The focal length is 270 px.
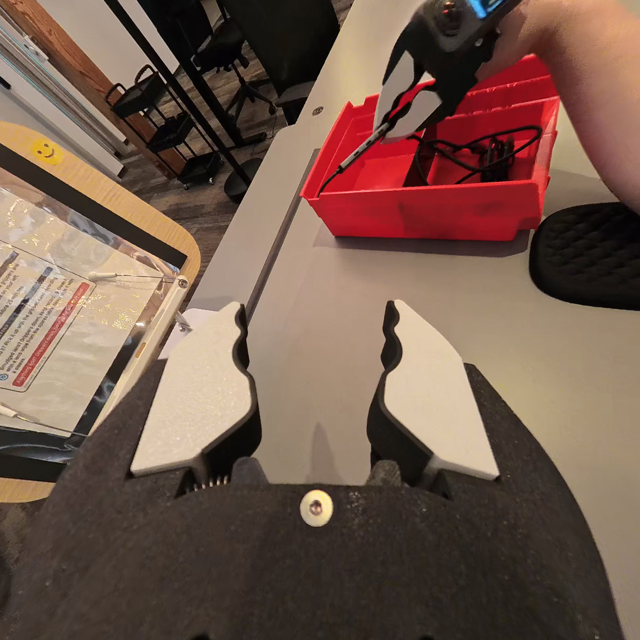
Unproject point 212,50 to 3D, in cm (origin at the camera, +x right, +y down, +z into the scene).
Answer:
(-82.3, -205.8, 205.0)

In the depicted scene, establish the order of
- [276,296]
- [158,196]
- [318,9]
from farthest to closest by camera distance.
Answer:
[158,196] > [318,9] > [276,296]

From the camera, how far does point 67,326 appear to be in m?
0.29

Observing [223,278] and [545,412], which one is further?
[223,278]

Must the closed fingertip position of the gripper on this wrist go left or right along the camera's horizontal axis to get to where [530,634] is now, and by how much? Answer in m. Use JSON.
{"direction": "right", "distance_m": 0.030}

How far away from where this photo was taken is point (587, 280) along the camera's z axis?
0.28 m

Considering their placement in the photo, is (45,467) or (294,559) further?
(45,467)

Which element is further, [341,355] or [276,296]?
[276,296]

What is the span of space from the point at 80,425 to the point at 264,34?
1393mm

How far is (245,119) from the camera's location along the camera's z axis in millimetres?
2552

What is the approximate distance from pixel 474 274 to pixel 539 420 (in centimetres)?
18.0

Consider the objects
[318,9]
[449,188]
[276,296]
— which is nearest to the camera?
[449,188]

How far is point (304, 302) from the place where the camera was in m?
0.44

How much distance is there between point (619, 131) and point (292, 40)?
1.30 m

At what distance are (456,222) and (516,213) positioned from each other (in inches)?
2.44

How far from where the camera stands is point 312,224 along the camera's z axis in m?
0.51

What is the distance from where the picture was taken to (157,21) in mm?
1701

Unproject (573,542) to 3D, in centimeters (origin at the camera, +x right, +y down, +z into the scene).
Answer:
(4.6, 4.1, 4.9)

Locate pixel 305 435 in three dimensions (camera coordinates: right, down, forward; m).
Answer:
(-0.019, 0.148, 0.344)

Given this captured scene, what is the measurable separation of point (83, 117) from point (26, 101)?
0.84m

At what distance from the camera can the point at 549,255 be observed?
0.30m

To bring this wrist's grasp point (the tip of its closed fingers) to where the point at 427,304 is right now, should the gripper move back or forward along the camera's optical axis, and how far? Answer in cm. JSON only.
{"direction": "forward", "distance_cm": 21.1}

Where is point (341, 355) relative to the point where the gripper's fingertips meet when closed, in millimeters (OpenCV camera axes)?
(30, 58, 228)

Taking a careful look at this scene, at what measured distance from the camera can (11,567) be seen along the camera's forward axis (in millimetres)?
1416

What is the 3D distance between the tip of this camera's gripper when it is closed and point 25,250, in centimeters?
32.4

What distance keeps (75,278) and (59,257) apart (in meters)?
0.03

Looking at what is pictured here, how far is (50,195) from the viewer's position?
28.2 cm
